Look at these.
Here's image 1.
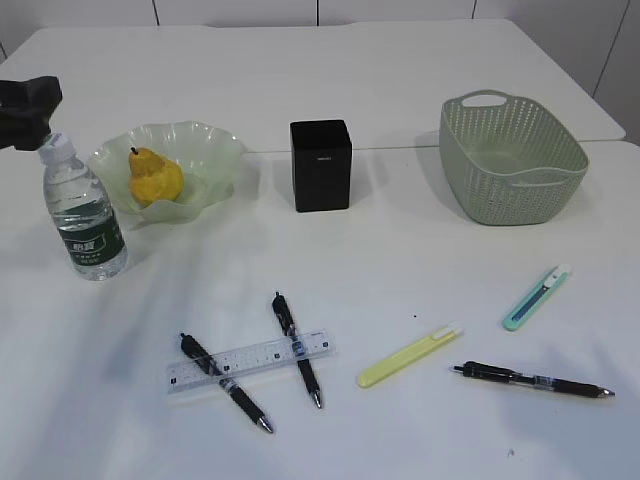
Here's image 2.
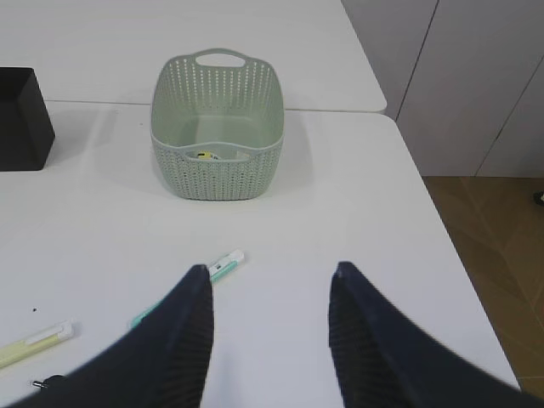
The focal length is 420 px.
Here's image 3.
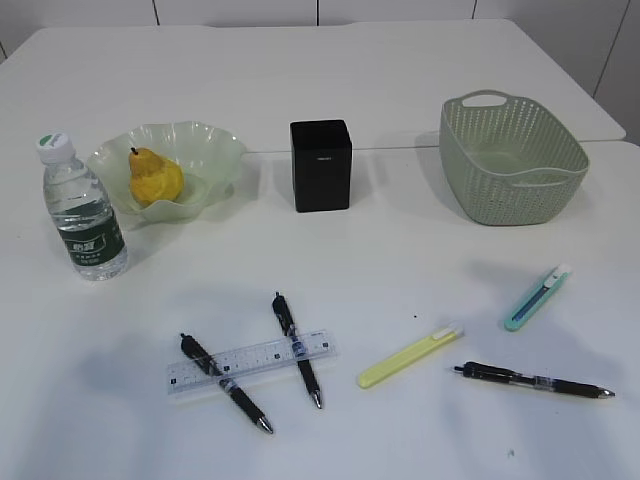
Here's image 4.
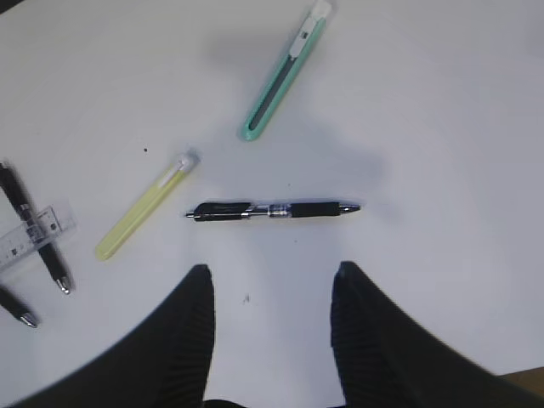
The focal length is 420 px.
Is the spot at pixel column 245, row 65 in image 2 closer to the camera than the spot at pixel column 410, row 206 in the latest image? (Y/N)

N.

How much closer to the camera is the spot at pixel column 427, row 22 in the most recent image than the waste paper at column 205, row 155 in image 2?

11.4 cm.

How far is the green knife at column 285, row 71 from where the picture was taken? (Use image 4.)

33.9 cm.

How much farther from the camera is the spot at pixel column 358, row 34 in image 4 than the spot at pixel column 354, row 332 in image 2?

23.9 cm.

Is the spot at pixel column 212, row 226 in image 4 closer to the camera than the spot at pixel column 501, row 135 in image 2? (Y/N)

Y.

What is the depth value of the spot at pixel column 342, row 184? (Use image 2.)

54.7 cm.

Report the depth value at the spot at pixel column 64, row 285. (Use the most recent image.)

39.0 cm.

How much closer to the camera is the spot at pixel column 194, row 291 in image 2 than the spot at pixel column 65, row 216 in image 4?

29.8 cm.

